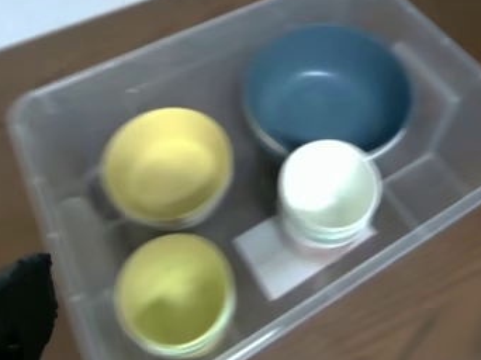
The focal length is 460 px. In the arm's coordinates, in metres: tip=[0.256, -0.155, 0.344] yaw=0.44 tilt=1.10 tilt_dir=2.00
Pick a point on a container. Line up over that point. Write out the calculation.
Container: at (474, 144)
Where the gripper would land: below the picture
Gap right in the picture: about 0.219 m
Gap up in the picture: about 0.215 m
Picture right, in the arm's axes = (cos(yaw), sin(yaw)) = (cos(0.44), sin(0.44)) = (0.905, 0.426)
Picture up, in the arm's axes = (-sin(yaw), cos(yaw)) = (-0.426, 0.905)
Move = gap right * picture right + gap up * picture up = 0.219 * (0.905, 0.426) + 0.215 * (-0.426, 0.905) = (0.107, 0.288) m
Goal = tip + move = (0.256, -0.155) + (0.107, 0.288) = (0.363, 0.133) m
Distance to move = sqrt(0.107^2 + 0.288^2) = 0.307 m
Lined up to begin with (within 0.02 m)? 0.307 >= 0.02, so no
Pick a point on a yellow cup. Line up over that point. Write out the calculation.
Yellow cup: at (168, 152)
Where the gripper would land: below the picture
Gap right in the picture: about -0.087 m
Gap up in the picture: about 0.215 m
Picture right, in the arm's axes = (cos(yaw), sin(yaw)) = (cos(0.44), sin(0.44)) = (0.905, 0.426)
Picture up, in the arm's axes = (-sin(yaw), cos(yaw)) = (-0.426, 0.905)
Move = gap right * picture right + gap up * picture up = -0.087 * (0.905, 0.426) + 0.215 * (-0.426, 0.905) = (-0.170, 0.158) m
Goal = tip + move = (0.256, -0.155) + (-0.170, 0.158) = (0.086, 0.003) m
Distance to move = sqrt((-0.170)^2 + 0.158^2) = 0.232 m
Lined up to begin with (within 0.02 m)? 0.232 >= 0.02, so no
